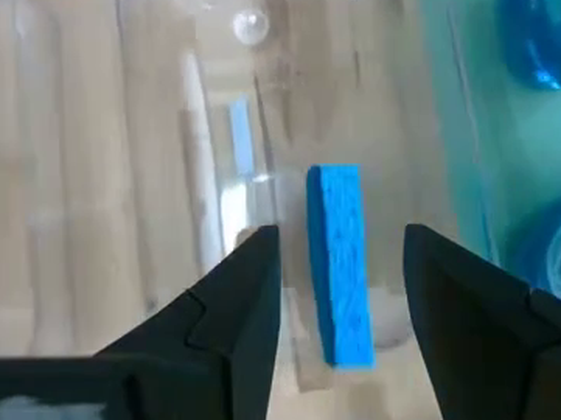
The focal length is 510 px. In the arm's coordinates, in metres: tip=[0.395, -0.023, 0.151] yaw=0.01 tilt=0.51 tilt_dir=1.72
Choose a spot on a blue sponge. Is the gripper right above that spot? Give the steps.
Blue sponge: at (336, 245)
Spot straight below the gripper: (352, 249)
Gap right in the picture ≈ -0.005 m
Gap up in the picture ≈ 0.002 m
Picture right, in the arm's axes = (cos(yaw), sin(yaw)) = (cos(0.01), sin(0.01)) = (1.000, 0.010)
Picture up, in the arm's axes = (-sin(yaw), cos(yaw)) = (-0.010, 1.000)
Move = gap right * picture right + gap up * picture up = -0.005 * (1.000, 0.010) + 0.002 * (-0.010, 1.000) = (-0.005, 0.002) m
Goal = tip + move = (0.395, -0.023) + (-0.005, 0.002) = (0.390, -0.021) m
Distance to move = sqrt((-0.005)^2 + 0.002^2) = 0.005 m
Lined up (within 0.02 m)? 0.005 < 0.02, so yes
